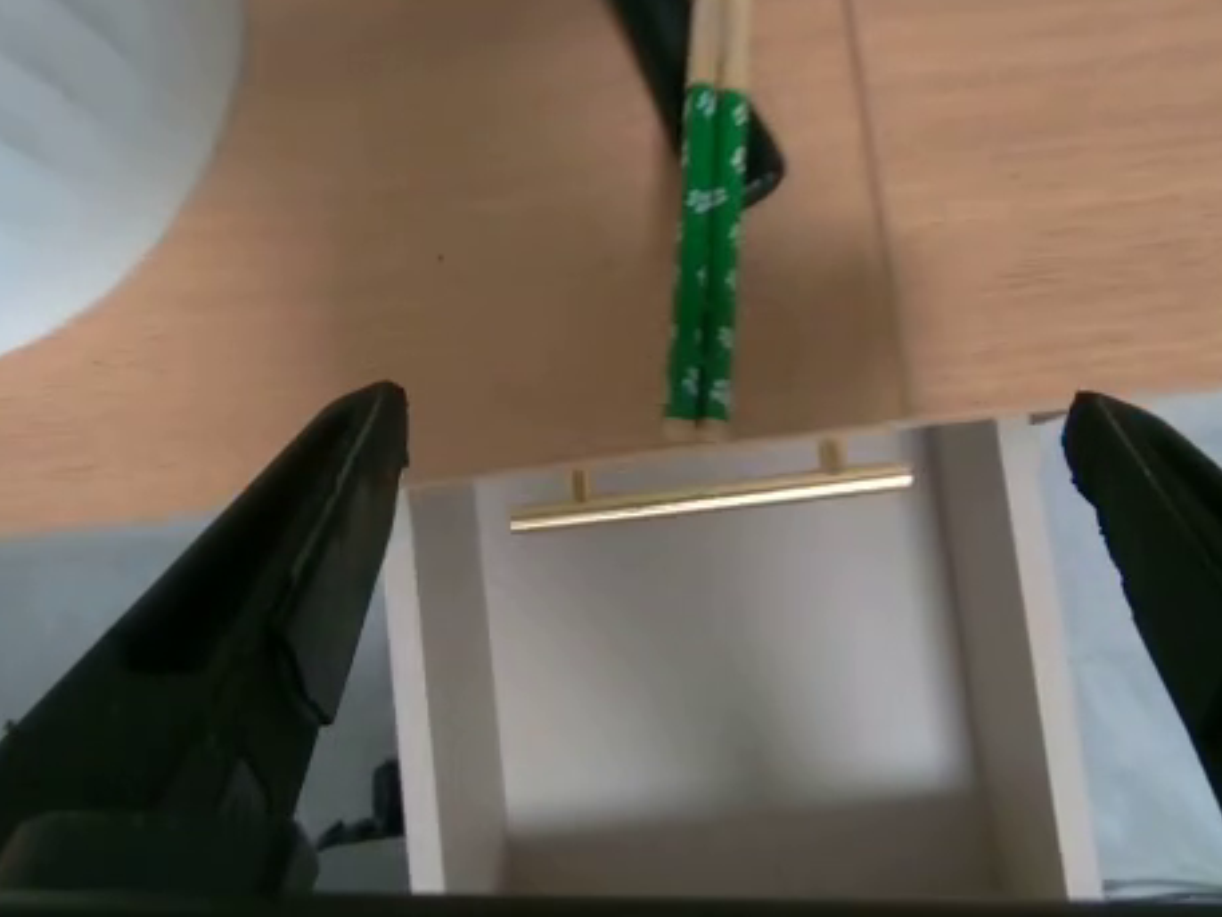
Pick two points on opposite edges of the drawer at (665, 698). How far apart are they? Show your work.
Actual span ≈ 36.4 cm
Edges: (399, 727), (1064, 656)
Span in pixels = √((1064 - 399)² + (727 - 656)²) = 669 px
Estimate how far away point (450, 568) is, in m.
0.53
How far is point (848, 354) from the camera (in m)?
0.20
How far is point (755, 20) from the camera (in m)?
0.22
